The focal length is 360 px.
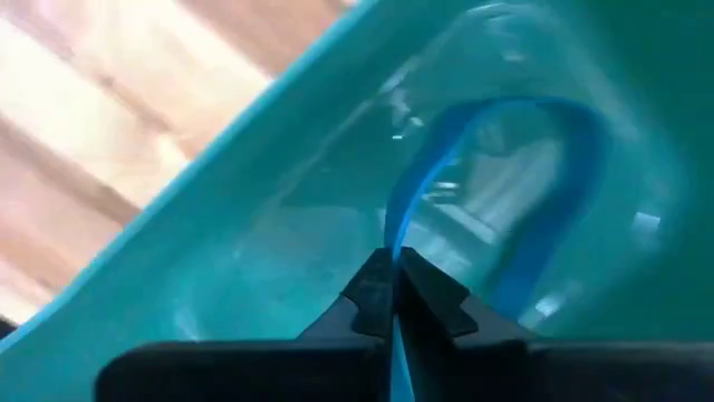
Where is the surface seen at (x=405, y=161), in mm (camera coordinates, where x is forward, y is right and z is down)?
(167, 19, -18)

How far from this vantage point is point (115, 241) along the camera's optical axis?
174 mm

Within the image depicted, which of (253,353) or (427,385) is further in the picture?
(427,385)

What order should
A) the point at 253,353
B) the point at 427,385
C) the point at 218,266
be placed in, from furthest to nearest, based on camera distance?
the point at 218,266 → the point at 427,385 → the point at 253,353

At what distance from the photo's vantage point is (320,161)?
0.167m

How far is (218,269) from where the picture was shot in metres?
0.177

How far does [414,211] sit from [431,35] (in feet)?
0.258

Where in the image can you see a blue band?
(580, 162)

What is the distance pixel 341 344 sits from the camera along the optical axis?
0.035 metres

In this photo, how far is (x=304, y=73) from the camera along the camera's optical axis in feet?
0.501

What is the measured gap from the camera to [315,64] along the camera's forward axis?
0.152 meters

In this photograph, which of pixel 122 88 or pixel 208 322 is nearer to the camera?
pixel 122 88

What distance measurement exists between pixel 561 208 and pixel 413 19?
0.112 m

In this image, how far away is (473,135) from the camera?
0.543 feet

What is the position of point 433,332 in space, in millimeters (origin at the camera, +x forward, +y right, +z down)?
(67, 13, 24)

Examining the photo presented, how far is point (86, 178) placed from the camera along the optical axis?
0.552 ft

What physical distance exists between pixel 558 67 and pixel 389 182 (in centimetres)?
9.0

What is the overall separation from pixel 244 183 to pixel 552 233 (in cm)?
15.0
